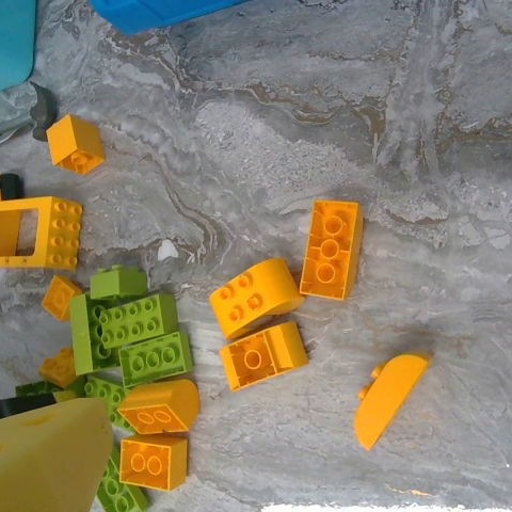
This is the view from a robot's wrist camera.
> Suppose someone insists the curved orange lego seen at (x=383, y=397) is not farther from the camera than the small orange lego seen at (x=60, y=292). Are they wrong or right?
right
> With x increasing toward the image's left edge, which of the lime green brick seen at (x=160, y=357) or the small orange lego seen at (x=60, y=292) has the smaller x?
the lime green brick
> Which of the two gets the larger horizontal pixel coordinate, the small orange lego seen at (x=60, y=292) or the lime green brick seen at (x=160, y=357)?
the lime green brick
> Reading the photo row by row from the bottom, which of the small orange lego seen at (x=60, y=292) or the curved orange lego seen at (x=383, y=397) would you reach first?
the curved orange lego
